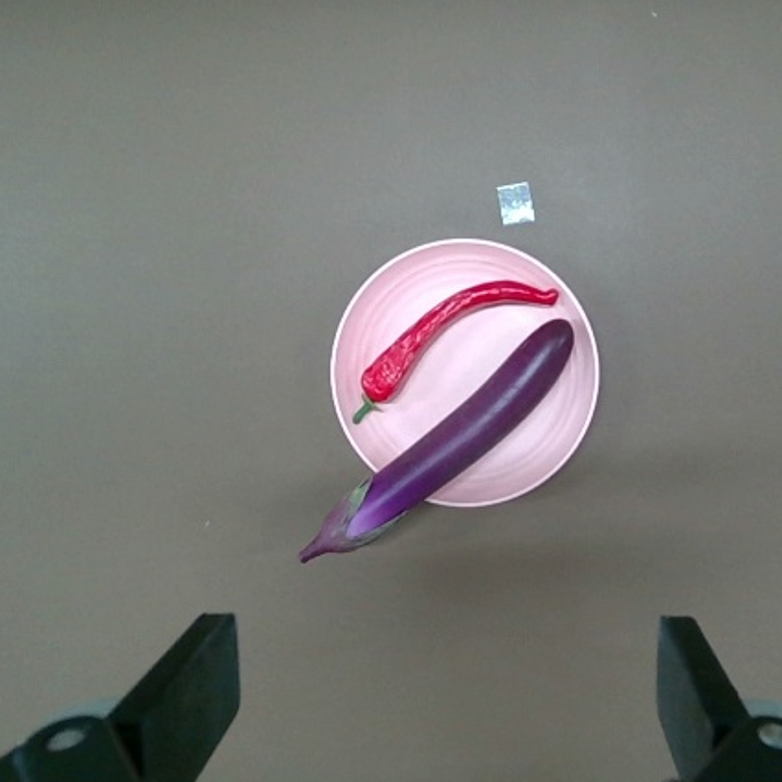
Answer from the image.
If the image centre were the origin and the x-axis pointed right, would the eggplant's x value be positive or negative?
Positive
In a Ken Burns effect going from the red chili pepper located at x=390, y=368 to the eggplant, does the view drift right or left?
Right
